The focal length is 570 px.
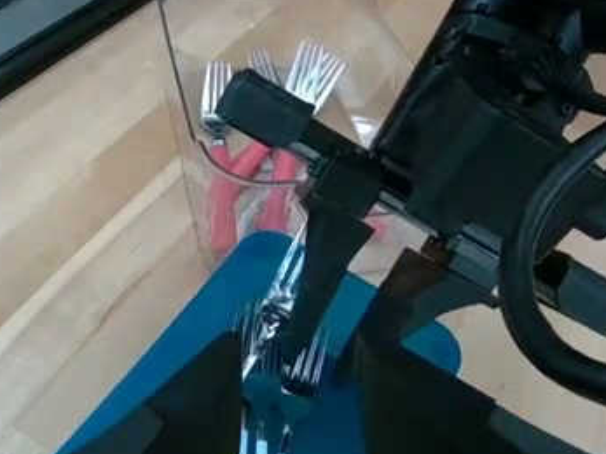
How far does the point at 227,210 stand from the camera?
38.2cm

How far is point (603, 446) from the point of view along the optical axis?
1.124ft

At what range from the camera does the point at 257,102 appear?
8.21 inches

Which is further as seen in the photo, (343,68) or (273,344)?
(343,68)

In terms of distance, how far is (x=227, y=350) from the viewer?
94 millimetres

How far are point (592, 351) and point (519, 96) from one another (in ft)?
0.796

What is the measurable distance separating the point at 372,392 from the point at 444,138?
111mm

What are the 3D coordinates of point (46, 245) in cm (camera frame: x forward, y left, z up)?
(35.0, 16.6, -1.2)

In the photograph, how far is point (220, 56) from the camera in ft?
1.663

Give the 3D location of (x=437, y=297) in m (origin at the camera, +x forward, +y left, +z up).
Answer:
(0.233, -0.053, -0.029)

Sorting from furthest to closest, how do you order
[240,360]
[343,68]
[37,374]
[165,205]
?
[343,68] → [165,205] → [37,374] → [240,360]

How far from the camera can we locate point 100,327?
323 millimetres

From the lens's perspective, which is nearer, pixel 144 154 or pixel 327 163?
pixel 327 163

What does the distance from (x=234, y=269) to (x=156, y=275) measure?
85 millimetres

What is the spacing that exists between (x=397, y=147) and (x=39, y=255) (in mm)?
242

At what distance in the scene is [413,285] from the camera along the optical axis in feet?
0.785

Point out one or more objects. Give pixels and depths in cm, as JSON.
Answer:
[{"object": "fork tines", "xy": [275, 357], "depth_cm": 26.7}]

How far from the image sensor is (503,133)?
0.558 feet
